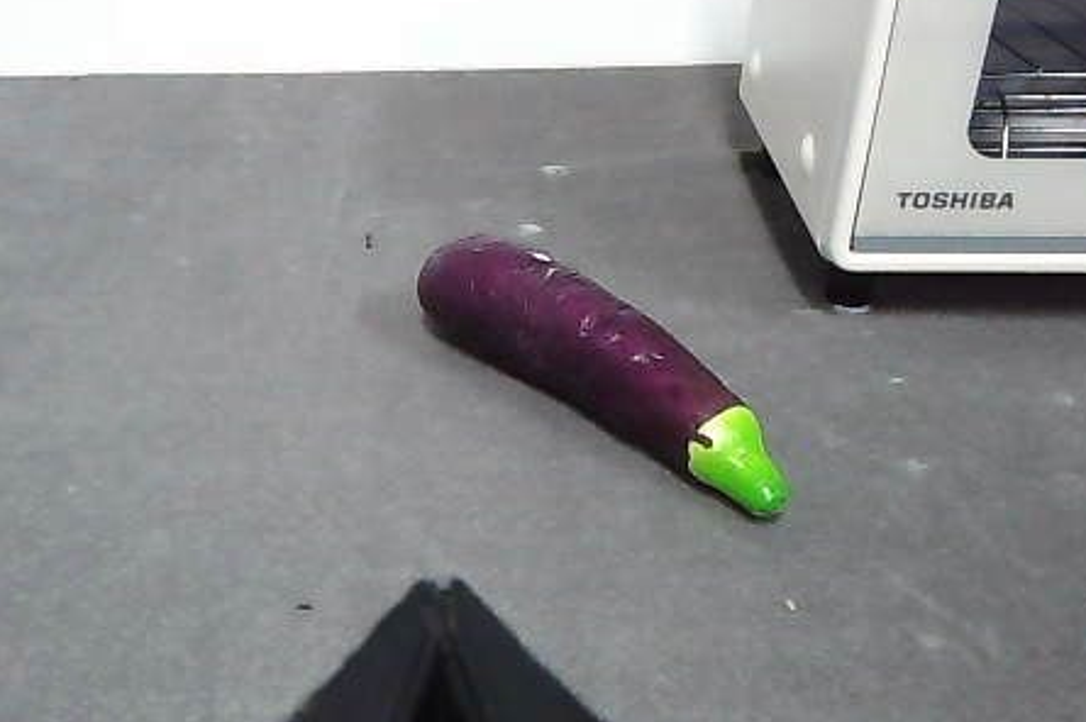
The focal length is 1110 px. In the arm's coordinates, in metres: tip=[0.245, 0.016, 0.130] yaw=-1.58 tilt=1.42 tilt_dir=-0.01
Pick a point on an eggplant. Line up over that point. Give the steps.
Eggplant: at (579, 335)
Spot straight below the gripper: below the image
Gap right in the image ≈ 0.045 m
Gap up in the image ≈ 0.235 m
Image right, in the arm's axes = (cos(yaw), sin(yaw)) = (cos(-1.58), sin(-1.58)) = (-0.009, -1.000)
Image up, in the arm's axes = (-sin(yaw), cos(yaw)) = (1.000, -0.009)
Move = gap right × image right + gap up × image up = 0.045 × (-0.009, -1.000) + 0.235 × (1.000, -0.009) = (0.235, -0.047) m
Goal = tip + move = (0.245, 0.016) + (0.235, -0.047) = (0.480, -0.031) m
Length of the move = √(0.235² + (-0.047)²) = 0.240 m
Lined up already (within 0.02 m)? 0.240 ≥ 0.02, so no
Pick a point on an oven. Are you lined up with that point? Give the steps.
Oven: at (860, 52)
Spot straight below the gripper: below the image
Gap right in the image ≈ 0.144 m
Gap up in the image ≈ 0.299 m
Image right, in the arm's axes = (cos(yaw), sin(yaw)) = (cos(-1.58), sin(-1.58)) = (-0.009, -1.000)
Image up, in the arm's axes = (-sin(yaw), cos(yaw)) = (1.000, -0.009)
Move = gap right × image right + gap up × image up = 0.144 × (-0.009, -1.000) + 0.299 × (1.000, -0.009) = (0.298, -0.147) m
Goal = tip + move = (0.245, 0.016) + (0.298, -0.147) = (0.543, -0.131) m
Length of the move = √(0.298² + (-0.147)²) = 0.332 m
Lined up (within 0.02 m)? 0.332 ≥ 0.02, so no
